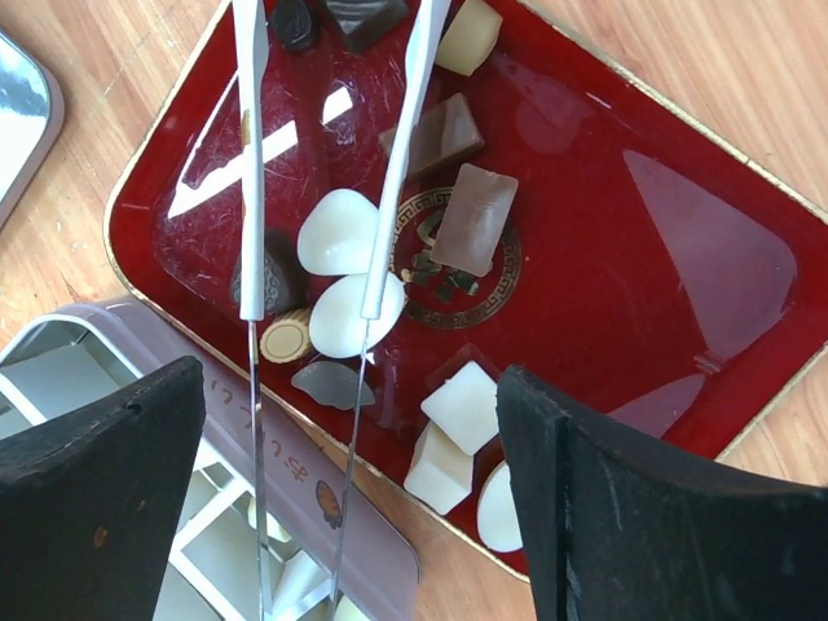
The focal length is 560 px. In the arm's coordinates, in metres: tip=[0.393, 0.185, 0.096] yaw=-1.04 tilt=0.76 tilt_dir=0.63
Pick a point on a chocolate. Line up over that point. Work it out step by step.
Chocolate: pixel (474, 223)
Going straight down, the gripper lands at: (371, 336)
Gap right in the picture ≈ 0.037 m
Gap up in the picture ≈ 0.042 m
Picture right, in the arm's axes = (cos(yaw), sin(yaw)) = (cos(-1.04), sin(-1.04)) = (0.506, -0.862)
Picture up, in the arm's axes = (-sin(yaw), cos(yaw)) = (0.862, 0.506)
Move = gap right · picture right + gap up · picture up = 0.037 · (0.506, -0.862) + 0.042 · (0.862, 0.506) = (0.055, -0.011) m
Target = tip + move = (0.393, 0.185) + (0.055, -0.011) = (0.448, 0.174) m
Distance to move = √(0.055² + (-0.011)²) = 0.056 m
Already lined up (within 0.02 m)? 0.056 ≥ 0.02, so no
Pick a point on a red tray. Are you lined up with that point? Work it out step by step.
Red tray: pixel (668, 296)
Going straight down, the gripper lands at: (371, 336)
Gap right in the picture ≈ 0.111 m
Gap up in the picture ≈ 0.014 m
Picture right, in the arm's axes = (cos(yaw), sin(yaw)) = (cos(-1.04), sin(-1.04)) = (0.506, -0.862)
Picture up, in the arm's axes = (-sin(yaw), cos(yaw)) = (0.862, 0.506)
Move = gap right · picture right + gap up · picture up = 0.111 · (0.506, -0.862) + 0.014 · (0.862, 0.506) = (0.068, -0.089) m
Target = tip + move = (0.393, 0.185) + (0.068, -0.089) = (0.461, 0.096) m
Distance to move = √(0.068² + (-0.089)²) = 0.112 m
Lined up (within 0.02 m)? 0.112 ≥ 0.02, so no
